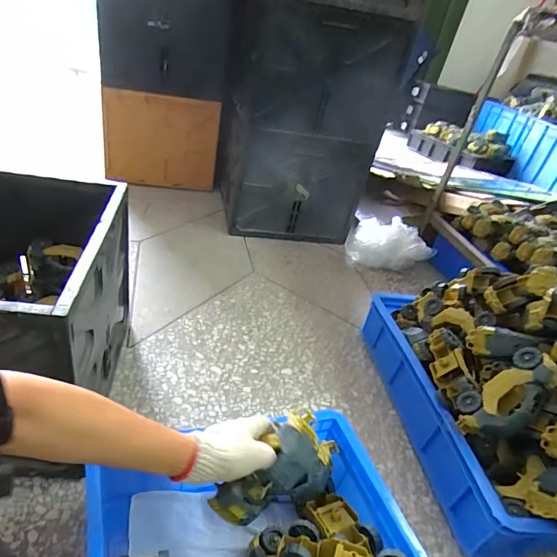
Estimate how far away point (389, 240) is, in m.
1.288
